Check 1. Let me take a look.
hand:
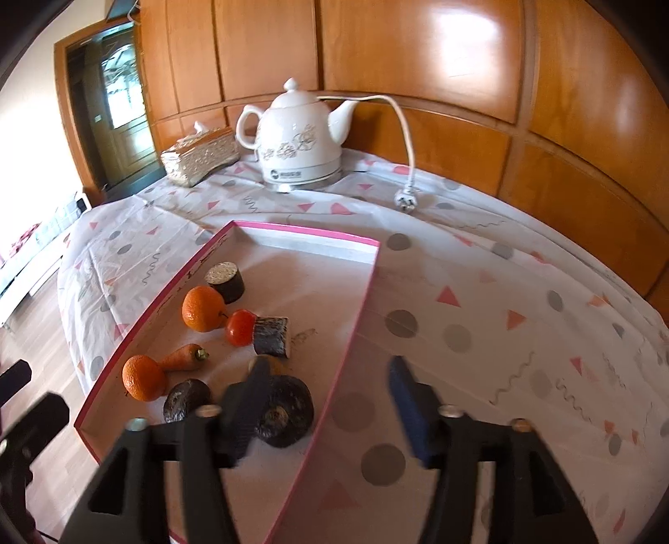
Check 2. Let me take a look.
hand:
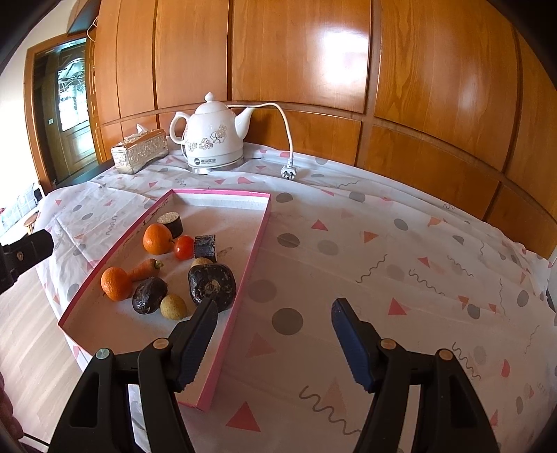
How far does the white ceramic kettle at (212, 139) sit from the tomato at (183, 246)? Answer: approximately 30.6 centimeters
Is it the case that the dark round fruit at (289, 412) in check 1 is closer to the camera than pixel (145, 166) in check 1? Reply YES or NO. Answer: YES
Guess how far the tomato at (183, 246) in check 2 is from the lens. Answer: approximately 24.2 centimeters
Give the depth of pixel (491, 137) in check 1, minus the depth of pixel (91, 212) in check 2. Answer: -7.5 centimeters
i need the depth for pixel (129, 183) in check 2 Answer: approximately 46.7 centimeters
